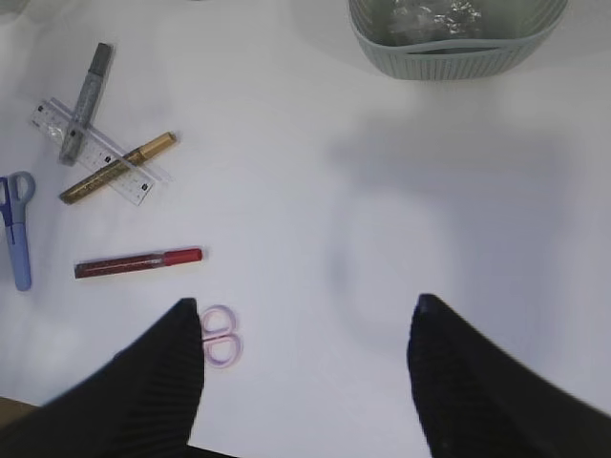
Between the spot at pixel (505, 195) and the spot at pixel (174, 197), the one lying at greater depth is the spot at pixel (174, 197).
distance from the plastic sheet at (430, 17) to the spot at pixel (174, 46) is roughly twenty-five centimetres
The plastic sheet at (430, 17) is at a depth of forty centimetres.
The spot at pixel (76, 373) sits forty-six centimetres from the camera.
